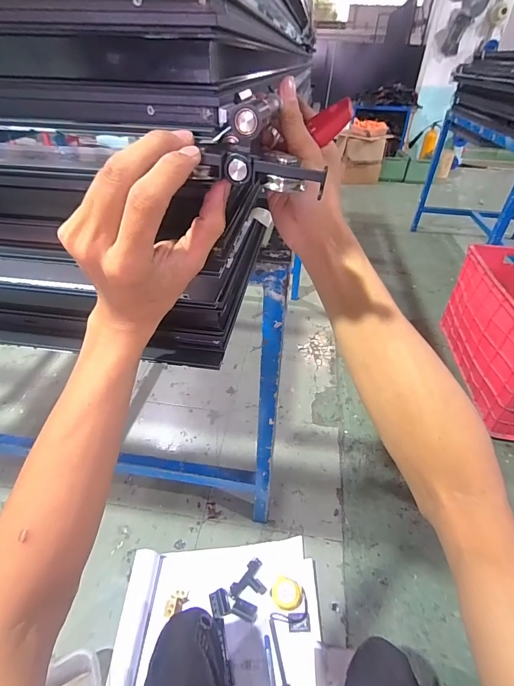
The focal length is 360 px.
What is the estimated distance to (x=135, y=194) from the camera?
18.7 centimetres

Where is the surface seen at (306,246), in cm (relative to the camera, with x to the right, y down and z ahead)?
(4.4, -8.6, 31.9)

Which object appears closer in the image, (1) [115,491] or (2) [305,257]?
(2) [305,257]

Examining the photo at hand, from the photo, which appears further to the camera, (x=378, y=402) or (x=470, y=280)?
(x=470, y=280)

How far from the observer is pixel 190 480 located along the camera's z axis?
2.958 ft

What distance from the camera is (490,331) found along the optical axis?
125.0cm

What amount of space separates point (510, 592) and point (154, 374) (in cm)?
133.1

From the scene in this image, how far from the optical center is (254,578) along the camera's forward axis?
33.88 inches

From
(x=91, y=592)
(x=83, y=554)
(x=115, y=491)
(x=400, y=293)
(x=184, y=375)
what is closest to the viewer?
(x=83, y=554)

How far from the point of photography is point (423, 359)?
287mm

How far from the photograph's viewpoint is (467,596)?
23.0 centimetres

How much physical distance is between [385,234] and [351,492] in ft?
6.586

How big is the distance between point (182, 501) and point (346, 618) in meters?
0.497

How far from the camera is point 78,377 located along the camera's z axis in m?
0.272

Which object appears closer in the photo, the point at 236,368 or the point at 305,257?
the point at 305,257

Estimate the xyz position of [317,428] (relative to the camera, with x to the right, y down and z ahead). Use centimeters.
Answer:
(21.2, 30.0, 125.3)

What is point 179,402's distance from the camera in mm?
1331

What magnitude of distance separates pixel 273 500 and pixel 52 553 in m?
0.869

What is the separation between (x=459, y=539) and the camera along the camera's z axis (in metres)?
0.250

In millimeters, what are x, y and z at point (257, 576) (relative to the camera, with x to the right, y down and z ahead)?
(1, 565, 866)

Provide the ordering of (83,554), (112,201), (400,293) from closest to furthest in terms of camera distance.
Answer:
(112,201)
(83,554)
(400,293)

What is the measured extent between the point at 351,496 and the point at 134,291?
3.344 feet

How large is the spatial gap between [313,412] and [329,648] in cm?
67.6
